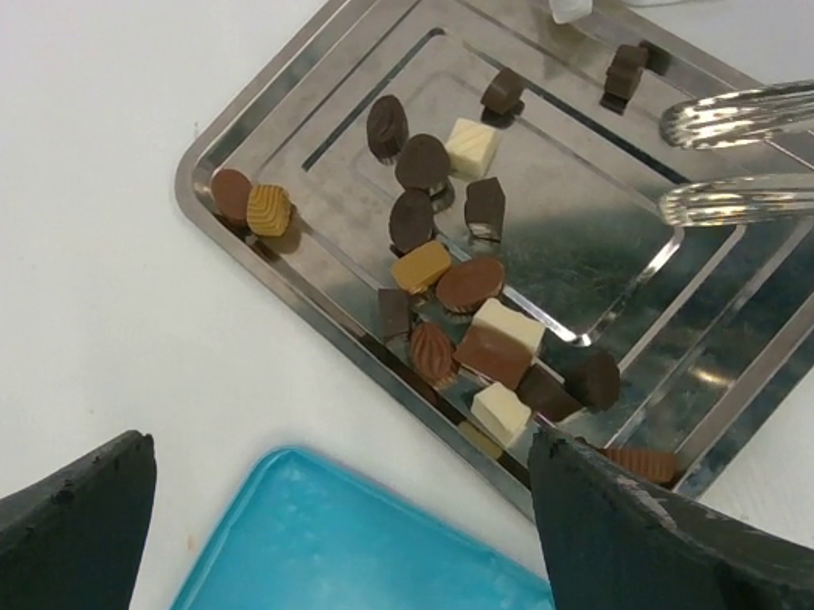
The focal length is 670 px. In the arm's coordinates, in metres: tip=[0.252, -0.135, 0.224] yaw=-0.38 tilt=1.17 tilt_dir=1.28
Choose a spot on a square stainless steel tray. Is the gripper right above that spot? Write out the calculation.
Square stainless steel tray: at (715, 306)
Spot straight below the gripper: (431, 505)
Offset right in the picture ≈ 0.150 m
Offset up in the picture ≈ 0.096 m
Picture right, in the arm's axes = (cos(yaw), sin(yaw)) = (cos(-0.38), sin(-0.38)) = (0.929, -0.371)
Picture up, in the arm's axes = (-sin(yaw), cos(yaw)) = (0.371, 0.929)
Move = offset right × picture right + offset up × picture up = 0.150 × (0.929, -0.371) + 0.096 × (0.371, 0.929) = (0.175, 0.034) m
Goal = tip + move = (0.252, -0.135) + (0.175, 0.034) = (0.427, -0.101) m
Distance to move = √(0.175² + 0.034²) = 0.178 m
Lined up (within 0.02 m)? 0.178 ≥ 0.02, so no
